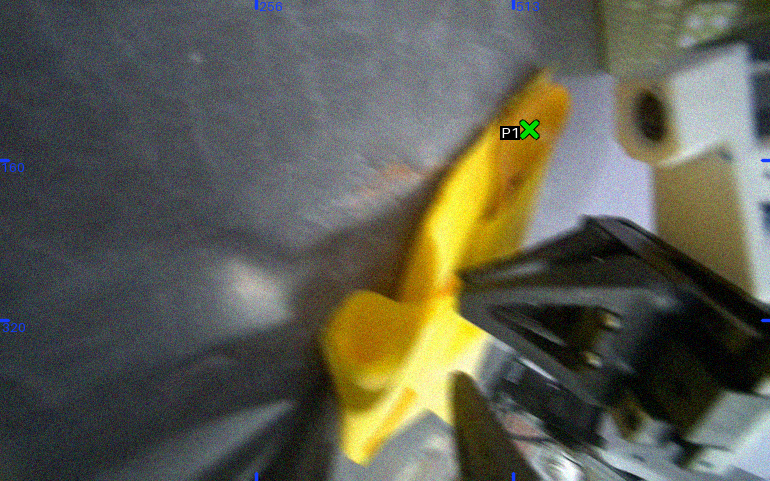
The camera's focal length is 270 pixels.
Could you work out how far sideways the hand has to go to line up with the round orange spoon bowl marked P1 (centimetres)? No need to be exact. I'd say 7 centimeters to the right.
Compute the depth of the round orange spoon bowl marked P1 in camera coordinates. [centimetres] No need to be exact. Around 13 centimeters.
